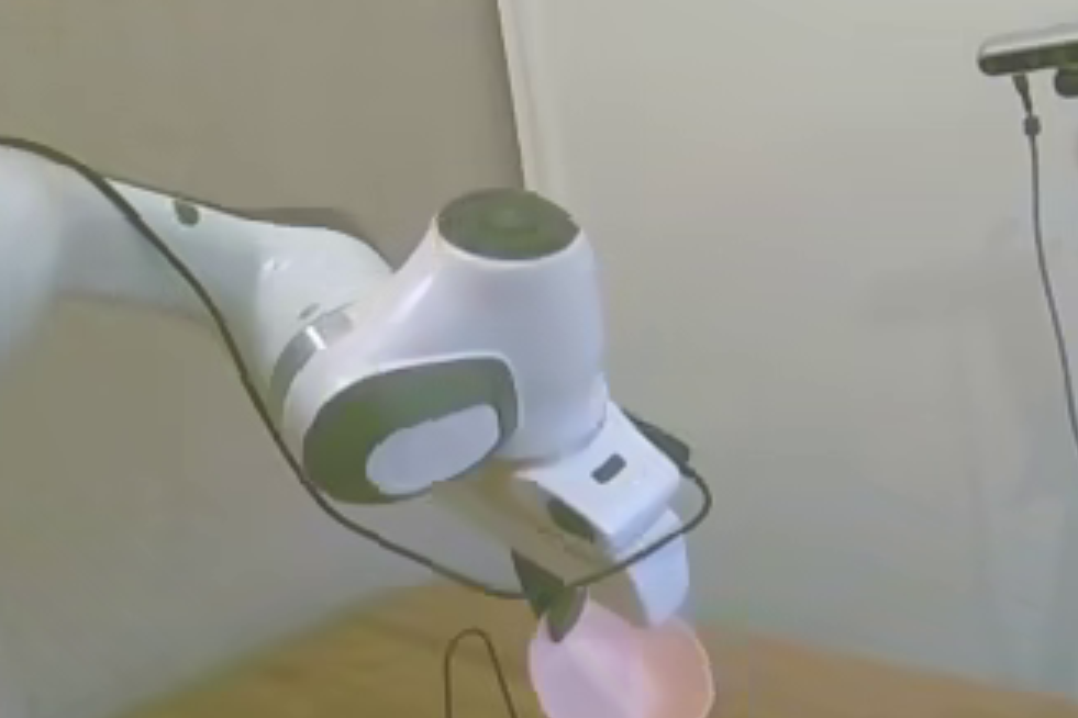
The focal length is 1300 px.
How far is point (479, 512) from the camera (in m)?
0.812
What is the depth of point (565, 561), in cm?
77.2
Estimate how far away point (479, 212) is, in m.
0.632
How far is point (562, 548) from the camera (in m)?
0.765
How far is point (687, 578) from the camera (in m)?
0.753
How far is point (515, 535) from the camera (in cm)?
79.6
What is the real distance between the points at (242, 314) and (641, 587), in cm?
25.8
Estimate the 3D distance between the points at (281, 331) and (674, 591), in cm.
26.4
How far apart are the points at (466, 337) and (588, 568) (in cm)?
19.1
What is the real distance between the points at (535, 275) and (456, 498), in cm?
24.1
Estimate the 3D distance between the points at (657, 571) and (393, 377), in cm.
20.1
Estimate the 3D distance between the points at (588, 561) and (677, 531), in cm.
5.8
